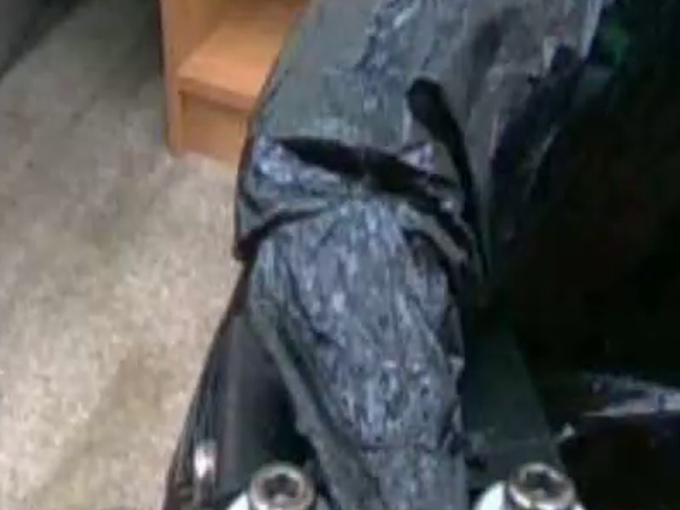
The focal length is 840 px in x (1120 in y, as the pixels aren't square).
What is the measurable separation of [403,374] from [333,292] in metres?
0.012

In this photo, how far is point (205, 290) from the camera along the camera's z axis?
0.673m

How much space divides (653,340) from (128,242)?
0.551 metres

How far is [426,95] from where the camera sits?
125 millimetres

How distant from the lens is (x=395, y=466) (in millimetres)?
100

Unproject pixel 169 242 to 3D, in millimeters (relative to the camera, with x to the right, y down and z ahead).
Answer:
(-145, -8, 707)

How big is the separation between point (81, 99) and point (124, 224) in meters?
0.170

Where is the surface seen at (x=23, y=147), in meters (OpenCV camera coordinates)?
(-0.299, -0.077, 0.779)

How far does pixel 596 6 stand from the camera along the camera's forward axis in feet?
0.464

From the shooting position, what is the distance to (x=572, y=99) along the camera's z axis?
5.74 inches

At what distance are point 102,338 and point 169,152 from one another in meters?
0.200

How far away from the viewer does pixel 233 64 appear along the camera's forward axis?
768 millimetres

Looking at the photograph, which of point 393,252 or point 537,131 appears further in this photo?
point 537,131

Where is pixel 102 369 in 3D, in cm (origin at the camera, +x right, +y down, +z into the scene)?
(-17.6, 6.3, 61.1)

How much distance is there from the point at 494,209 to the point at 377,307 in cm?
3.2

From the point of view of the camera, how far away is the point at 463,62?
129 mm

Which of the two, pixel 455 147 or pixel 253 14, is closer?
pixel 455 147

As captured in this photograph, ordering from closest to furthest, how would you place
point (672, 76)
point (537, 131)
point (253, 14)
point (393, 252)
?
point (393, 252) → point (537, 131) → point (672, 76) → point (253, 14)

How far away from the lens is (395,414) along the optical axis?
0.102 meters

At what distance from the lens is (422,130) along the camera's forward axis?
4.84 inches

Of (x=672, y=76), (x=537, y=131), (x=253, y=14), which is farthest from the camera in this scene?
(x=253, y=14)

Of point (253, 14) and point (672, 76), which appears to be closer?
point (672, 76)

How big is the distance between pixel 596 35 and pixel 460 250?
0.143 feet
